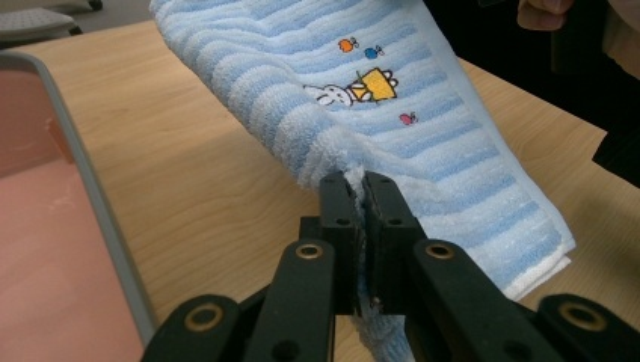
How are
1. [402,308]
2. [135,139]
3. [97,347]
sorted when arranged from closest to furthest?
[402,308], [97,347], [135,139]

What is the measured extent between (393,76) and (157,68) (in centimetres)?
29.4

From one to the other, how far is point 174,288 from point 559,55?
0.274m

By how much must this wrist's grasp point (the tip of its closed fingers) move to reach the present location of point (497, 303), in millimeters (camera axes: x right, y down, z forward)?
(21, 13, -58)

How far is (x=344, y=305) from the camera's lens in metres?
0.081

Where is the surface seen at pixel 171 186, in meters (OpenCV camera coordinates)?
(-0.118, 0.004, 0.258)

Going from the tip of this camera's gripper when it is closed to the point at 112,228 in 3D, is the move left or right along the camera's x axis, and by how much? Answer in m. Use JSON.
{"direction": "left", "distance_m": 0.092}

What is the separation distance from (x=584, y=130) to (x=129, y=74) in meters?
0.492

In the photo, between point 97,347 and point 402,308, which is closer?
point 402,308

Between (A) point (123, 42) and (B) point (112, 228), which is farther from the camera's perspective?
(A) point (123, 42)

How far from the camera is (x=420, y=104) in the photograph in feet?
0.618

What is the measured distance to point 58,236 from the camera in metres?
0.220

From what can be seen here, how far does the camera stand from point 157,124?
1.002ft

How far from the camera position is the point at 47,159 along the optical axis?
257 millimetres

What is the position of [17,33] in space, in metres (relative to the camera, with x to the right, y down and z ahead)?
(-1.300, -0.633, 1.400)

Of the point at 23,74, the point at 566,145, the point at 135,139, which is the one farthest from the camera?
the point at 566,145

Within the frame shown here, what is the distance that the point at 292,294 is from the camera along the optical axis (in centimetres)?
5.8

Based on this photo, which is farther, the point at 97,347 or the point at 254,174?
the point at 254,174

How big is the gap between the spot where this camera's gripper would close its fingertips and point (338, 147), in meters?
0.021

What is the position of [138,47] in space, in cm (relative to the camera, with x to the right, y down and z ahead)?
(-22.3, -16.4, 39.8)

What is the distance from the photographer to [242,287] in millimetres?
208

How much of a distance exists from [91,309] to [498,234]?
23.2cm

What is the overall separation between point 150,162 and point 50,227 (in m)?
0.081

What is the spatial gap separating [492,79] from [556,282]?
268mm

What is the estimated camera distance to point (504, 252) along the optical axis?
0.163 meters

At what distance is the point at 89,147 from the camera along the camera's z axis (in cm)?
28.2

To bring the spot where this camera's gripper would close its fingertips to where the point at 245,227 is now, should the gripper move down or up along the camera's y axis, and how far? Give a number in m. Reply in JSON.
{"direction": "down", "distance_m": 0.026}
